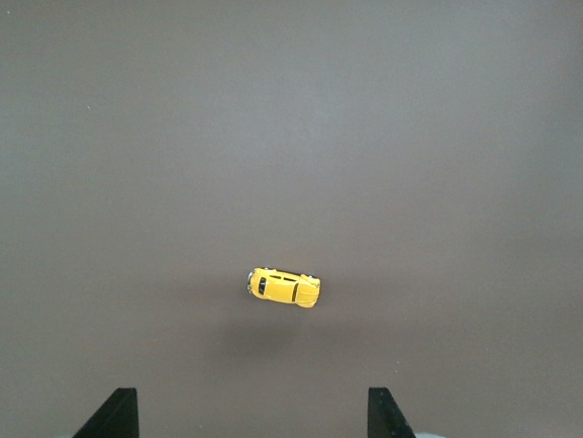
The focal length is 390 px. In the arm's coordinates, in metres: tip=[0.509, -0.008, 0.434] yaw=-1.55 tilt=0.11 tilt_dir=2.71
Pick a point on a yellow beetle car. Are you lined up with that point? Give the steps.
Yellow beetle car: at (268, 283)
Going straight down, the gripper lands at: (285, 234)
Error right in the picture ≈ -0.025 m
Error up in the picture ≈ -0.067 m
Picture right, in the arm's axes = (cos(yaw), sin(yaw)) = (cos(-1.55), sin(-1.55)) = (0.021, -1.000)
Picture up, in the arm's axes = (-sin(yaw), cos(yaw)) = (1.000, 0.021)
Move = error right × picture right + error up × picture up = -0.025 × (0.021, -1.000) + (-0.067) × (1.000, 0.021) = (-0.068, 0.024) m
New position = tip + move = (0.509, -0.008) + (-0.068, 0.024) = (0.441, 0.016) m
Length of the move = √((-0.068)² + 0.024²) = 0.072 m
Lined up (within 0.02 m)? 0.072 ≥ 0.02, so no
